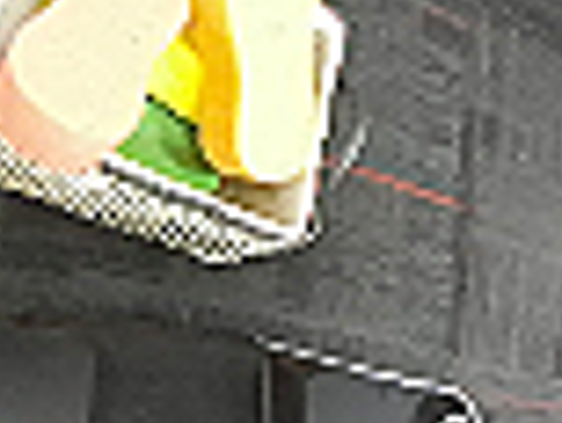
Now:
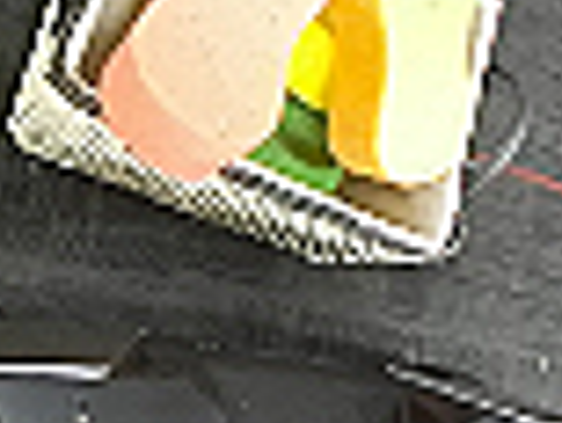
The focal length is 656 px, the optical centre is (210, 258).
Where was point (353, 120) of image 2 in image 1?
[218, 127]
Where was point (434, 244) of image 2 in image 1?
[293, 231]
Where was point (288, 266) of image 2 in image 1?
[180, 265]
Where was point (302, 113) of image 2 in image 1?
[181, 126]
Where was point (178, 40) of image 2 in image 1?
[50, 54]
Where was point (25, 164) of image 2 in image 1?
out of view
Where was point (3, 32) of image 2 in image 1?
out of view
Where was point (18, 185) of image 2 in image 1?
out of view
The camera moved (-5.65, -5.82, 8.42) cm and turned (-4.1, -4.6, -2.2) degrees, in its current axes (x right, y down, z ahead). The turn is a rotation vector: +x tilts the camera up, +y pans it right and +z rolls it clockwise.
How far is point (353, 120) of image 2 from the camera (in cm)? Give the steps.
In image 1: (218, 127)
Lens distortion: small
Corrected for the turn = (218, 127) rotated by (4.1, 4.6, 2.2) degrees = (278, 78)
Parallax in x = 278 - 353 = -75 px
Pixels from centre = 278 - 210 = 68 px
Depth = (focal length * move right - pixels from centre * move ahead) / parallax = (656 * (-5.65) - 68 * 8.42) / (-75) = (-3706.4 - 572.56) / (-75) = -4278.96 / (-75) = 57.1 cm
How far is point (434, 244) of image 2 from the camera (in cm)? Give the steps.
In image 1: (293, 231)
Lens distortion: small
Corrected for the turn = (293, 231) rotated by (4.1, 4.6, 2.2) degrees = (350, 187)
Parallax in x = 350 - 434 = -84 px
Pixels from centre = 350 - 210 = 140 px
Depth = (focal length * move right - pixels from centre * move ahead) / parallax = (656 * (-5.65) - 140 * 8.42) / (-84) = (-3706.4 - 1178.8) / (-84) = -4885.2 / (-84) = 58.2 cm
